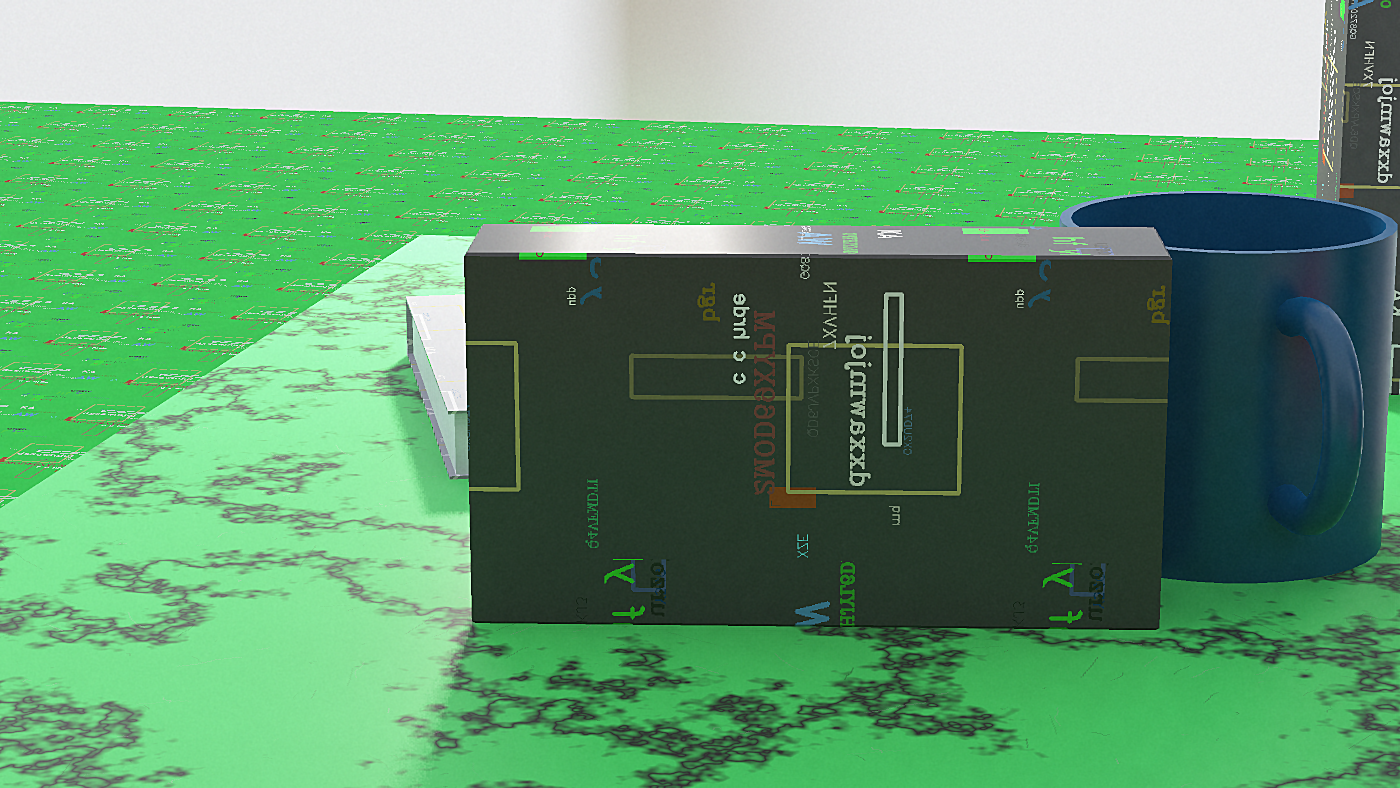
### What's the straight distance from pixel x=837, y=318 over to the box at x=817, y=425?
(A) 0.014 meters
(B) 0.027 meters
B

### Say the depth of the box at x=817, y=425.
(A) 0.752 meters
(B) 1.647 meters
A

### The mug at x=1270, y=379: less than 2 meters from camera?
(A) Yes
(B) No
A

### Checking: how far is pixel x=416, y=331 from my camera right now?
(A) 2.083 meters
(B) 0.514 meters
(C) 1.034 meters
C

### Looking at this photo, what's the depth of pixel x=1275, y=574?
(A) 0.372 meters
(B) 0.800 meters
B

### Estimate the distance from the camera to pixel x=1009, y=493.
(A) 0.755 meters
(B) 1.510 meters
A

